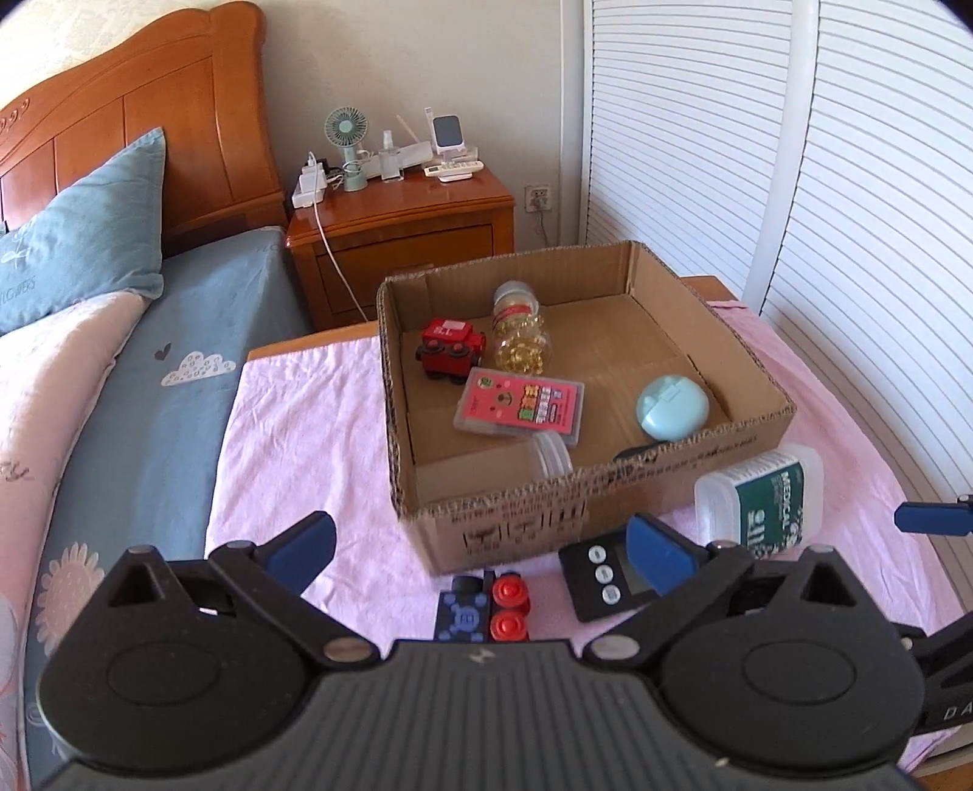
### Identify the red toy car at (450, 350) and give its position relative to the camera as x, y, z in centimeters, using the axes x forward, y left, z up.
(35.7, 2.4, 4.6)

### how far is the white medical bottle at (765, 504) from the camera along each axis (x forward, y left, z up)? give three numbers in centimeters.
(22.6, -16.7, -5.6)

